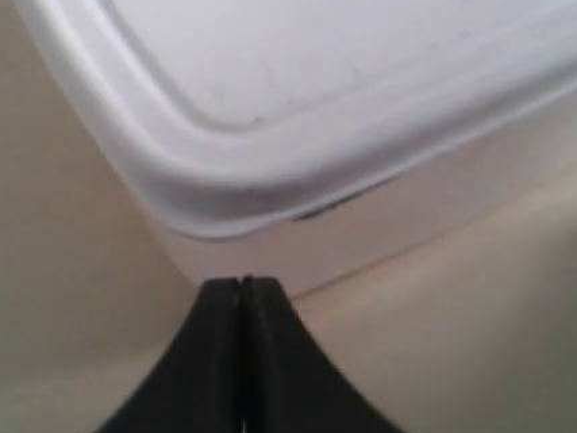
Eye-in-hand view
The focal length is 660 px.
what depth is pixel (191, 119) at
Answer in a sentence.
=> Pixel (191, 119) appears at a camera distance of 0.113 metres.
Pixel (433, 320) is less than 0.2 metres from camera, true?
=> yep
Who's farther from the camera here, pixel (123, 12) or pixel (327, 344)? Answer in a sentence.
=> When pixel (123, 12) and pixel (327, 344) are compared by camera distance, the farther is pixel (327, 344).
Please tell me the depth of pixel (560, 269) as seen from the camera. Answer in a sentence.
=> The range from the camera to pixel (560, 269) is 0.172 metres.
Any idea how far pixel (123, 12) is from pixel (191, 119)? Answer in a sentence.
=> The straight-line distance between pixel (123, 12) and pixel (191, 119) is 0.031 metres.
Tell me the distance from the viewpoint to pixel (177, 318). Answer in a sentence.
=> The distance from the camera to pixel (177, 318) is 0.162 metres.
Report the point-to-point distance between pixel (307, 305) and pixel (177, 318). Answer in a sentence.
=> The 3D distance between pixel (307, 305) and pixel (177, 318) comes to 0.032 metres.
